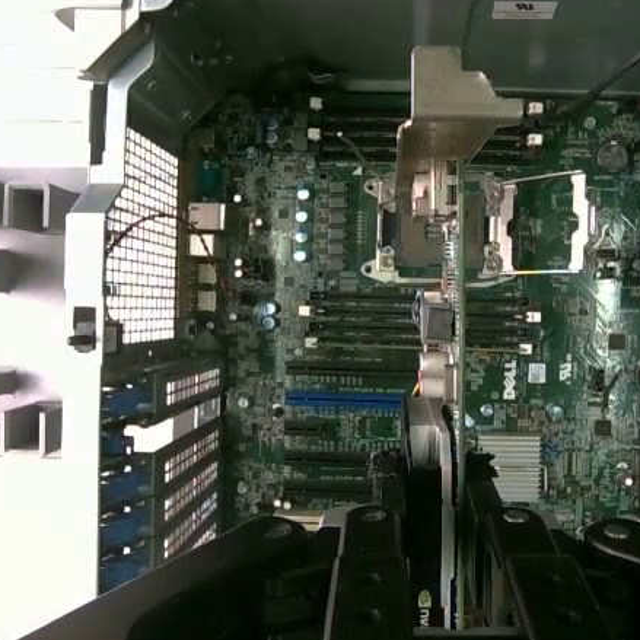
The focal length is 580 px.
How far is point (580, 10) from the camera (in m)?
0.270
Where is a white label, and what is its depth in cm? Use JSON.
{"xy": [506, 9], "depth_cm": 28.0}
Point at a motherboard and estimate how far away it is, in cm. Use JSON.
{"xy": [308, 308], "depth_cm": 37.0}
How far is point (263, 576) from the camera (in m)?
0.093
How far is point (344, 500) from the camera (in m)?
0.388
